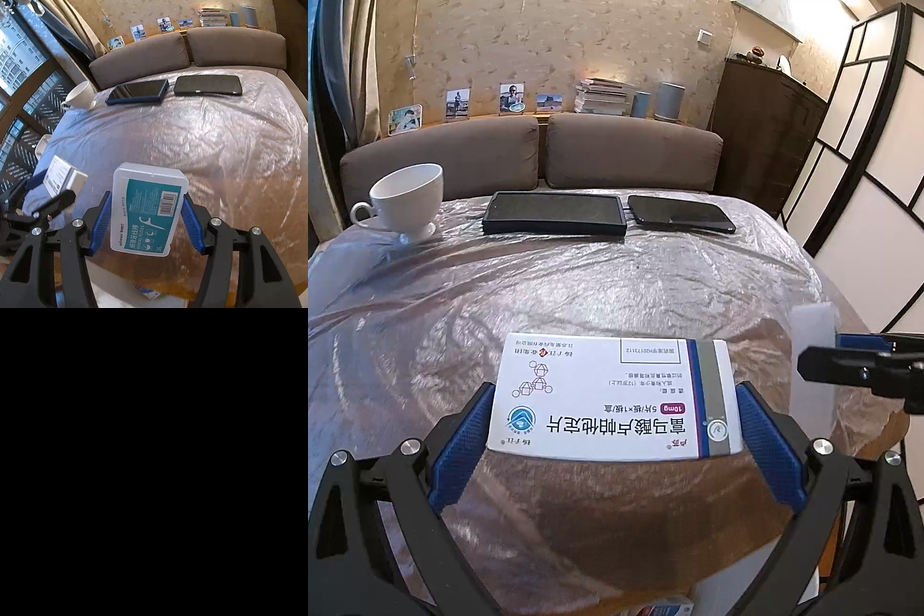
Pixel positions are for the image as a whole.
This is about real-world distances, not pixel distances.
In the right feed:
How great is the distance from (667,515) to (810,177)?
63.37 inches

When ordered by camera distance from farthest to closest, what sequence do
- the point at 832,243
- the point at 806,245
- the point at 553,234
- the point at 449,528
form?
the point at 806,245 > the point at 832,243 > the point at 553,234 > the point at 449,528

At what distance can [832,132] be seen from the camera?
90.2cm

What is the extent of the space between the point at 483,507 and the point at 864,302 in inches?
44.77

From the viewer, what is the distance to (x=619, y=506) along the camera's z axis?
139 millimetres

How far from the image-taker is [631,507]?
0.459ft

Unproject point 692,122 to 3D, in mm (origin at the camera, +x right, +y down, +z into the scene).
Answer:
(471, -1130, 1477)

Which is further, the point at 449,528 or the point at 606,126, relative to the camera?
the point at 606,126

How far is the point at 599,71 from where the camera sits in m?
1.128

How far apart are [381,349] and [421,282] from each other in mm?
77

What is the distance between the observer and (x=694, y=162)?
136.5cm

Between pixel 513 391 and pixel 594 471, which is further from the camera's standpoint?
pixel 594 471

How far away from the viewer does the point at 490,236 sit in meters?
0.278

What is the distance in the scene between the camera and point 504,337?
8.04 inches

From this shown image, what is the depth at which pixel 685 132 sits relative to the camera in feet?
4.112

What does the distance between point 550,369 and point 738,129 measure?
1749 millimetres

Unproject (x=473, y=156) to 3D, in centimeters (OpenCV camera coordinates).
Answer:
(-58.8, -62.5, 98.0)
